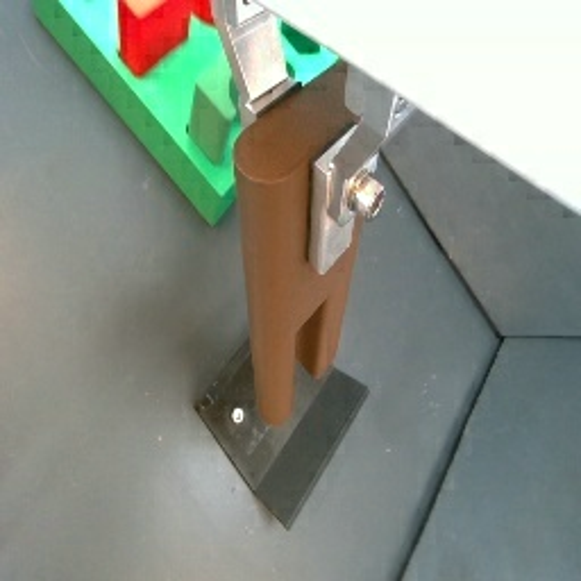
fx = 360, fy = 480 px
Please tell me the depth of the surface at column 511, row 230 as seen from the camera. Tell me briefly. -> Approximately 43.0 cm.
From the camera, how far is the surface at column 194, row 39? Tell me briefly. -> That's 33.8 cm.
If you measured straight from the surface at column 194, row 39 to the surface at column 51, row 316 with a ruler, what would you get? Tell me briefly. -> Just about 22.9 cm.
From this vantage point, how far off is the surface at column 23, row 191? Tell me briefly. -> Close to 30.0 cm.
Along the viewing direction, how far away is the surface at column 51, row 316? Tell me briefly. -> Close to 28.6 cm.
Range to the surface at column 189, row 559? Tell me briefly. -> Roughly 28.3 cm.
